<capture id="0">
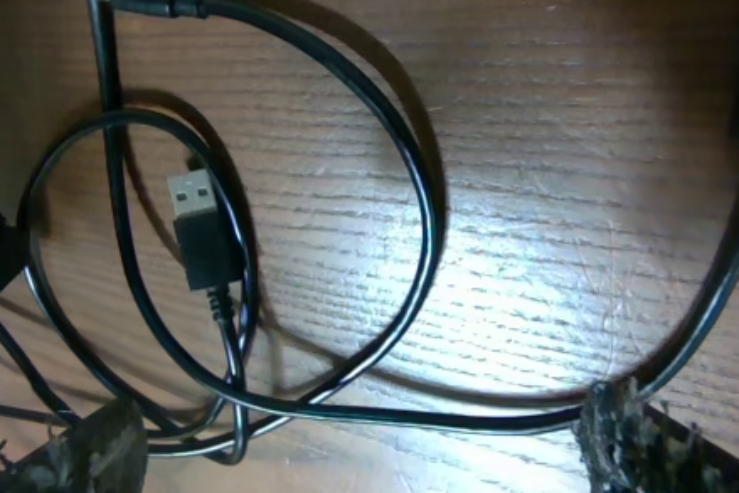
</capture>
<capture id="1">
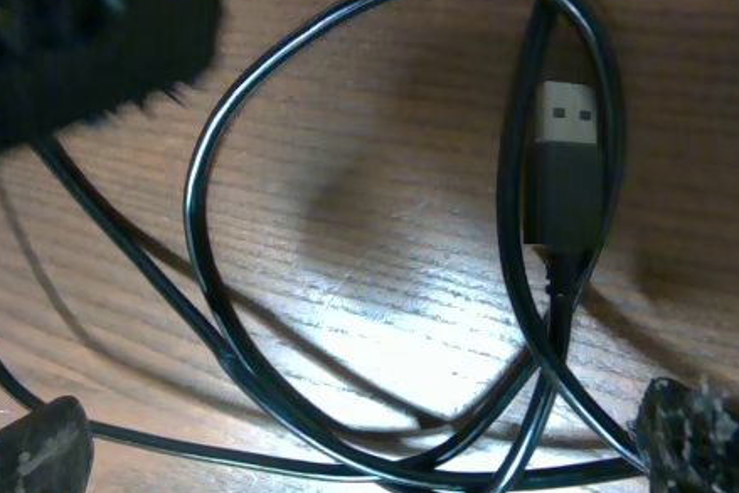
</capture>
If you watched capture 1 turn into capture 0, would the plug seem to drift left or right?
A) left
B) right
A) left
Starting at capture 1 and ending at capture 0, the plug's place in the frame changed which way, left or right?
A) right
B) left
B) left
